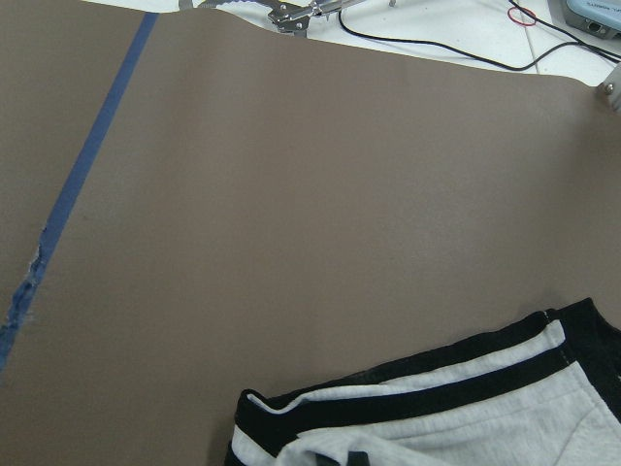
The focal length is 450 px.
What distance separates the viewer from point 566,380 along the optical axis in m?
0.23

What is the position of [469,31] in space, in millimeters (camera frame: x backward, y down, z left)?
(-581, -263, -204)

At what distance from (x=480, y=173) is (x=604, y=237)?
0.09m

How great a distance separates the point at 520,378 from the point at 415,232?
0.320ft

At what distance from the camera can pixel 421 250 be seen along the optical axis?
0.27 metres

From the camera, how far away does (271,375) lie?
220mm

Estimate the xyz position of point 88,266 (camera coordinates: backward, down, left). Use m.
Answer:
(-0.236, 0.016, 0.116)

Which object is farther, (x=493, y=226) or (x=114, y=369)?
(x=493, y=226)

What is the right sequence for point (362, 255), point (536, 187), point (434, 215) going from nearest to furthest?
point (362, 255) < point (434, 215) < point (536, 187)

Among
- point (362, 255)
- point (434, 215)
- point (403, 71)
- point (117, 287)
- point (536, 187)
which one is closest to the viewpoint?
point (117, 287)

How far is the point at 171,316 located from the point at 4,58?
228 millimetres

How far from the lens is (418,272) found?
0.26 metres

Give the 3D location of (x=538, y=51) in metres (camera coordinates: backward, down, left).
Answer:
(-0.578, -0.236, -0.291)

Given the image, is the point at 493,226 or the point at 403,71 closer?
the point at 493,226

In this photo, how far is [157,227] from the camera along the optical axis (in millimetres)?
254

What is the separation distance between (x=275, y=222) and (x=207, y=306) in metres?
0.06

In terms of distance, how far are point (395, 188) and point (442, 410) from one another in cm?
13.7

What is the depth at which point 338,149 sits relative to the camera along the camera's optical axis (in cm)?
30.2

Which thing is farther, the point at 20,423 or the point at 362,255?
the point at 362,255

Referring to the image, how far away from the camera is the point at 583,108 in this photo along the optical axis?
358mm

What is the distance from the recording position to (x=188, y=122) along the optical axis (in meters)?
0.30

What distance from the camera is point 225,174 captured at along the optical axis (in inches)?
11.00

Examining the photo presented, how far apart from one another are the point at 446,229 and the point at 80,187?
220mm
